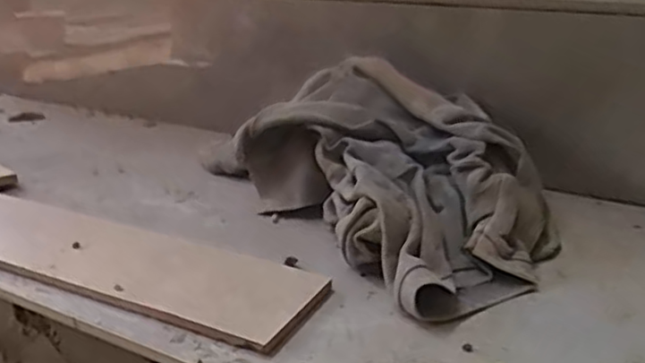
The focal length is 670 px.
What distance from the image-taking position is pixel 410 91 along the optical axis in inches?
23.51

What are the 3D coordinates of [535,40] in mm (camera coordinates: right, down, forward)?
(190, -125, 599)

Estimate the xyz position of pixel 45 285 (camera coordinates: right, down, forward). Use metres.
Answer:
(-0.199, 0.074, 0.481)

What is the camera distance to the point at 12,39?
958 mm

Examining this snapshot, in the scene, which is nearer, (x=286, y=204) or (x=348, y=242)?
(x=348, y=242)

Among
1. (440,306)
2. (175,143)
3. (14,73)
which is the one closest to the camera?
(440,306)

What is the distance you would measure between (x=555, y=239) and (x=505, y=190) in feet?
0.194

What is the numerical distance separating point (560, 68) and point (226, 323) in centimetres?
37.8

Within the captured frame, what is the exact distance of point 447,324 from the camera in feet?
1.402

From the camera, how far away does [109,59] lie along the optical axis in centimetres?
90.4

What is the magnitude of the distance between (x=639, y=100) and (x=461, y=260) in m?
0.233

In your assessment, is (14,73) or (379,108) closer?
(379,108)

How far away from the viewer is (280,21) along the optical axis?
0.740 meters

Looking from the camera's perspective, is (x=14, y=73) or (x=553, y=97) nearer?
(x=553, y=97)

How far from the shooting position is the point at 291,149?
22.77 inches

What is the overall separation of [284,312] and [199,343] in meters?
0.055

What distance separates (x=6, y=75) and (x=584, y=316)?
0.883m

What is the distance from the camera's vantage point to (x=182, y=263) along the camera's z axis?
0.488 m

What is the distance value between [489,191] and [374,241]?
10.1 cm

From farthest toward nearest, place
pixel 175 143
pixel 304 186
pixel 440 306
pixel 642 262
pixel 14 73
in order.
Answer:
pixel 14 73, pixel 175 143, pixel 304 186, pixel 642 262, pixel 440 306

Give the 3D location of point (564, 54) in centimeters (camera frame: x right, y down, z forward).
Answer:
(21.2, -11.1, 58.9)

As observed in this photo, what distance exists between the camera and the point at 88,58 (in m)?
0.924

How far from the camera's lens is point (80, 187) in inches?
25.69
